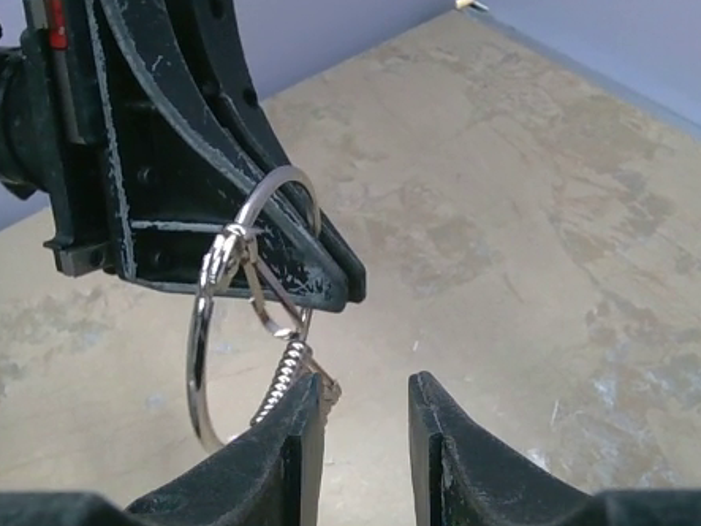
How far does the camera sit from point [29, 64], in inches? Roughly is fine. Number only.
8

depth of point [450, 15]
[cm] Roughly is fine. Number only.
82

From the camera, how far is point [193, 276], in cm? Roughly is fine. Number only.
22

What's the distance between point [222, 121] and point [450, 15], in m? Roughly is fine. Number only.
0.68

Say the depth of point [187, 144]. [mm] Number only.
212

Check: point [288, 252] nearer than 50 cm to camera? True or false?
true

